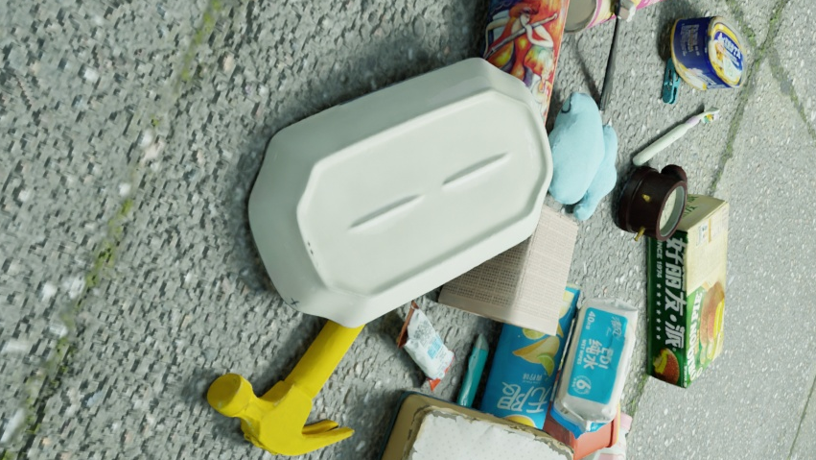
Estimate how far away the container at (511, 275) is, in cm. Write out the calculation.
Edges: (543, 204), (512, 325)
True span: about 11.6 cm
Span in pixels = sqrt((543 - 512)^2 + (325 - 204)^2) = 125 px
Focal length: about 880 px
Depth = focal length * true span / span in pixels = 880 * 11.6 / 125 = 81.7 cm
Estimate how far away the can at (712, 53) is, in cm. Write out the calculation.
Edges: (670, 53), (744, 53)
True span: about 9.0 cm
Span in pixels = 744 - 670 = 74 px
Depth = focal length * true span / span in pixels = 880 * 9.0 / 74 = 107.0 cm
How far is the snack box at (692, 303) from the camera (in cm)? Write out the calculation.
Edges: (691, 193), (683, 387)
True span: about 25.9 cm
Span in pixels = sqrt((691 - 683)^2 + (387 - 193)^2) = 194 px
Depth = focal length * true span / span in pixels = 880 * 25.9 / 194 = 117.5 cm
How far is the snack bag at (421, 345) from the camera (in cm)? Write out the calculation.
Edges: (397, 311), (445, 375)
True span: about 7.2 cm
Span in pixels = sqrt((445 - 397)^2 + (375 - 311)^2) = 80 px
Depth = focal length * true span / span in pixels = 880 * 7.2 / 80 = 79.2 cm
